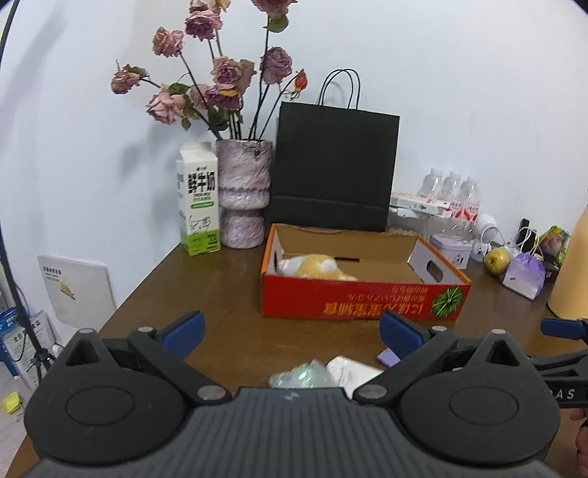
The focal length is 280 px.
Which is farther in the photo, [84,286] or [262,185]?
[84,286]

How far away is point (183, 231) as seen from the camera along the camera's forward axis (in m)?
0.56

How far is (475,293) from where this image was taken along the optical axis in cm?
47.8

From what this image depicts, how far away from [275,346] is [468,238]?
25.17 inches

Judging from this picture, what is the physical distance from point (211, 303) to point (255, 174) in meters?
0.28

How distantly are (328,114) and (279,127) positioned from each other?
0.10m

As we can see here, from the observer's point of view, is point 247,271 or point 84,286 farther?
point 84,286

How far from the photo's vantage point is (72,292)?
80.6cm

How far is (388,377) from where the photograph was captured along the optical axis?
6.6cm

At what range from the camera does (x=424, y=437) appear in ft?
0.13

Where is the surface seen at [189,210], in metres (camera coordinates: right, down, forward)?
(-0.209, -0.071, 0.524)

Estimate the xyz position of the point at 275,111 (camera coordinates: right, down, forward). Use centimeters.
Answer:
(-4.1, -32.4, 60.8)

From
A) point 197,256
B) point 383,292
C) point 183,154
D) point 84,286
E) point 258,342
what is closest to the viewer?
point 258,342

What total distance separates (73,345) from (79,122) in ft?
2.95

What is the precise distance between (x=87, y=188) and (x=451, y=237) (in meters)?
1.07

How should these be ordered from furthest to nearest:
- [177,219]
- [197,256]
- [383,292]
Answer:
[177,219]
[197,256]
[383,292]

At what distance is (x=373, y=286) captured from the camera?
36.2 cm

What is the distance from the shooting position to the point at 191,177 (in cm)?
50.4

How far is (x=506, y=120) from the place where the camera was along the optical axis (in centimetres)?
57.0

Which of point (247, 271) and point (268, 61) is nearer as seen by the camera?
point (268, 61)

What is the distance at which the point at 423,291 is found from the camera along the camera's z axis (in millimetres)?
367

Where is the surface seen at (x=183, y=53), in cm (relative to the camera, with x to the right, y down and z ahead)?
(-28.5, -50.3, 54.6)

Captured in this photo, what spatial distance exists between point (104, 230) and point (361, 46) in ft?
3.00
